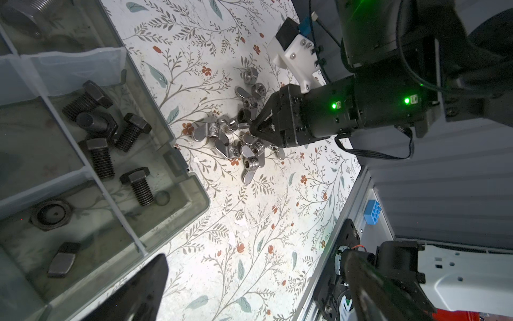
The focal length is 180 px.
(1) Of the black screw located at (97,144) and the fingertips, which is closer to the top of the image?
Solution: The black screw located at (97,144).
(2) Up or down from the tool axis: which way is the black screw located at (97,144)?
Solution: Up.
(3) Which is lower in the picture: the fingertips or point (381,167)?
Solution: The fingertips.
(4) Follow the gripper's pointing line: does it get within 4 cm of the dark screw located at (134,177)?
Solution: Nope.
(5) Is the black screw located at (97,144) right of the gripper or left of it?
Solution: Left.
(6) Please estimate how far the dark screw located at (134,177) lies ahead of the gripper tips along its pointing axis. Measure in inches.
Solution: About 3.2 in.
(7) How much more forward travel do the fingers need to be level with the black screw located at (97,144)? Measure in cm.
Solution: About 8.4 cm.
